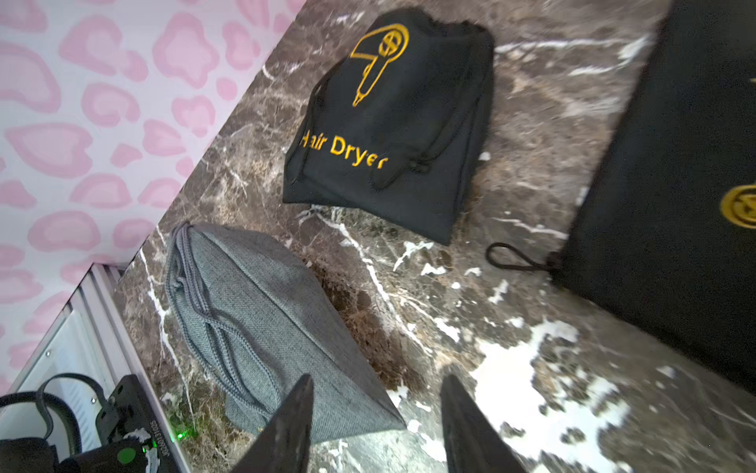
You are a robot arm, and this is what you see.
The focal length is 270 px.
If a scanner bar swept this photo starting at its right side, which would it pass over later, the drawstring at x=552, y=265 or the black pouch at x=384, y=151?
A: the drawstring B: the black pouch
Answer:
B
Would moving the gripper rightward in the image take it from the black pouch toward the drawstring?
A: yes B: no
Answer:
A
